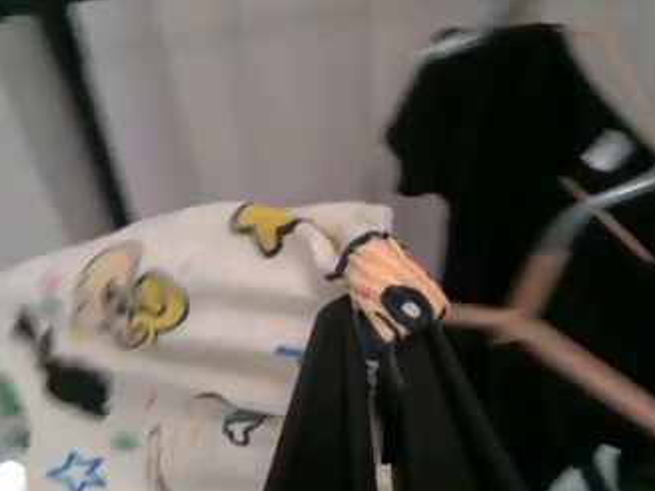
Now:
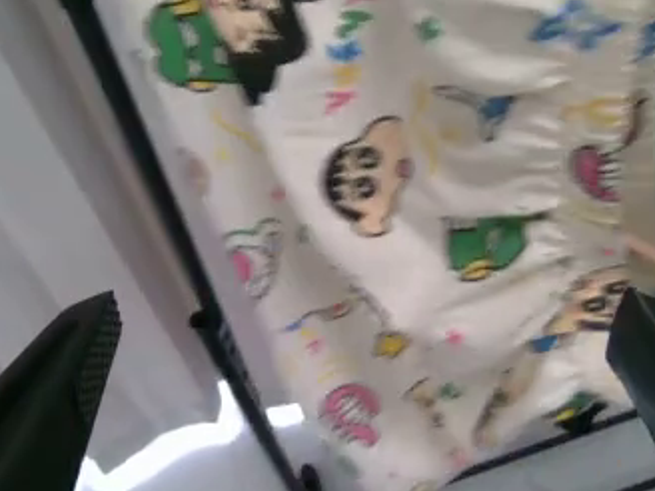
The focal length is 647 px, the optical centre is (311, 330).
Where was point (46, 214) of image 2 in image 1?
[26, 227]
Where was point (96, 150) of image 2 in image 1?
[86, 174]
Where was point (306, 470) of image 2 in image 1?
out of view
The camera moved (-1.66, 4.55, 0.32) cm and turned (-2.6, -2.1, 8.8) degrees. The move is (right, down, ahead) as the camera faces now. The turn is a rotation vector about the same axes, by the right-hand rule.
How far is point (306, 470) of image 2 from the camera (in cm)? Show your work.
In image 1: out of view, so can't triangulate
Estimated depth ≈ 128.9 cm
